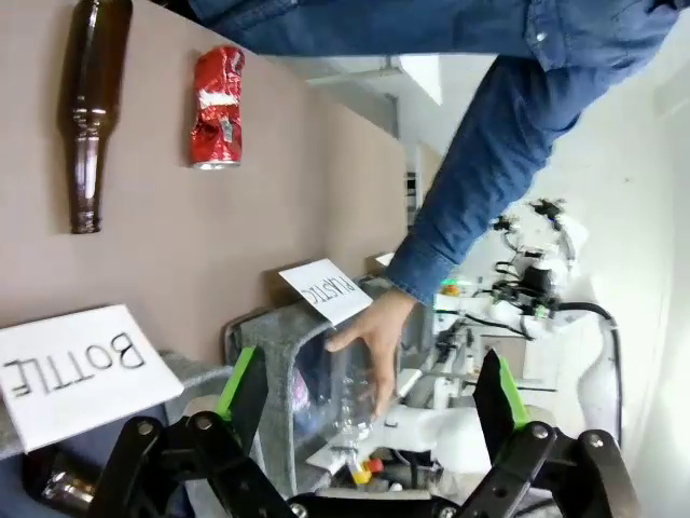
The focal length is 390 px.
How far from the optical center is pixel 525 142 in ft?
1.41

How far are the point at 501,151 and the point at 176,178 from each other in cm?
37.4

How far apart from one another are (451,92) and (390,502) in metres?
3.75

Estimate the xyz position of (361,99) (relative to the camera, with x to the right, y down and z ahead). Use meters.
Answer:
(0.131, -1.306, 2.911)

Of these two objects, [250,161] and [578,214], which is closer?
[250,161]

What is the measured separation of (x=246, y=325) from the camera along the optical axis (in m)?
0.44

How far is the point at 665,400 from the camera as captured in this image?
232.0cm

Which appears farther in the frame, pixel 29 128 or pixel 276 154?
pixel 276 154

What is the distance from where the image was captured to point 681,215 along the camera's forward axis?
234.7cm

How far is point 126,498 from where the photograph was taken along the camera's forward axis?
67mm

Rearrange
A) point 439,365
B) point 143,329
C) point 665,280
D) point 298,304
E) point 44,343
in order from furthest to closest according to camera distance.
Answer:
point 665,280, point 439,365, point 298,304, point 143,329, point 44,343

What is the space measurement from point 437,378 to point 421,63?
1.56m

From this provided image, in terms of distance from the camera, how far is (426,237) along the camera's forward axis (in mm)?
489

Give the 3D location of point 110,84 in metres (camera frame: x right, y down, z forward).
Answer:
(-0.182, -0.139, 0.242)

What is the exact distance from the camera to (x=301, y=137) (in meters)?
0.57

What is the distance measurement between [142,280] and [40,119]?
0.18 meters

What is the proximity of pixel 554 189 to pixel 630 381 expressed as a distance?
76.61 inches

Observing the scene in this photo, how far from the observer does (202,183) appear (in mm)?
401

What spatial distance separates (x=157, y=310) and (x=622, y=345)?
3.77 m

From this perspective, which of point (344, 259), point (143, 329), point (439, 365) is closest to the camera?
point (143, 329)

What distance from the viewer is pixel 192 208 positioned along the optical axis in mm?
391

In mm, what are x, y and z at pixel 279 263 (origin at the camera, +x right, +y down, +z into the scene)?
(-91, -2, 540)

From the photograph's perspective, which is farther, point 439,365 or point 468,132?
point 439,365
